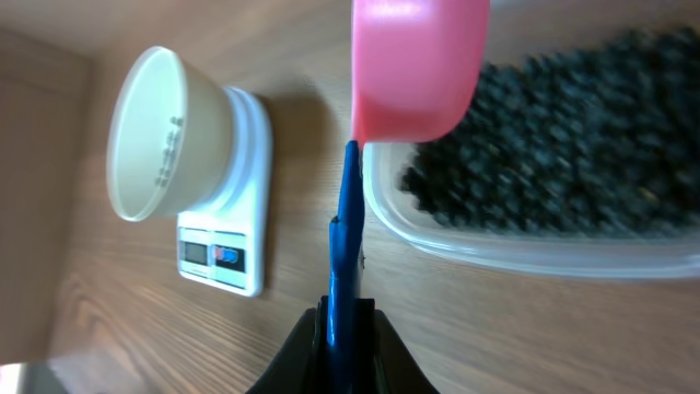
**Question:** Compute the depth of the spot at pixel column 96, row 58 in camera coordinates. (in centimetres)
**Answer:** About 89 centimetres

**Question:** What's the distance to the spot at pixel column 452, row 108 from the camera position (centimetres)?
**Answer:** About 11 centimetres

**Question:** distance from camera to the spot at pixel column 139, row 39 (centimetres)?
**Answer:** About 69 centimetres

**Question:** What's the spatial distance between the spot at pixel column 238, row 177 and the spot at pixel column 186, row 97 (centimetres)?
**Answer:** About 9 centimetres

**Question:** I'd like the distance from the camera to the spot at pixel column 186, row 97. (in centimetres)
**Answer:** About 29 centimetres

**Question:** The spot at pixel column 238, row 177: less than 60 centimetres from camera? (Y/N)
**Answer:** Y

